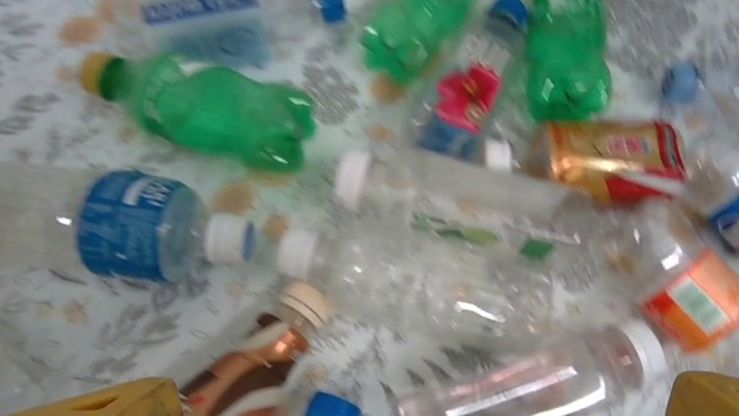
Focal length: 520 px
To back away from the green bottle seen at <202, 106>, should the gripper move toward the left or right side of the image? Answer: Right
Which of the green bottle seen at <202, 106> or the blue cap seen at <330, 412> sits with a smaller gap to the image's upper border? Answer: The green bottle
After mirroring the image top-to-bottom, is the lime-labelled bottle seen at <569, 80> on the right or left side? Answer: Right
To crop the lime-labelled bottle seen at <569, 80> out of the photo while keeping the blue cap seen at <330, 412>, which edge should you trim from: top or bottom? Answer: Top
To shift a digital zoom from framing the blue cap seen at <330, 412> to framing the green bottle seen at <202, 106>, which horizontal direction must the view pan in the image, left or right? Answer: Left
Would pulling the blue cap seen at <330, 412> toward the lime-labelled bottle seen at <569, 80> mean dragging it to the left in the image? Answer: No
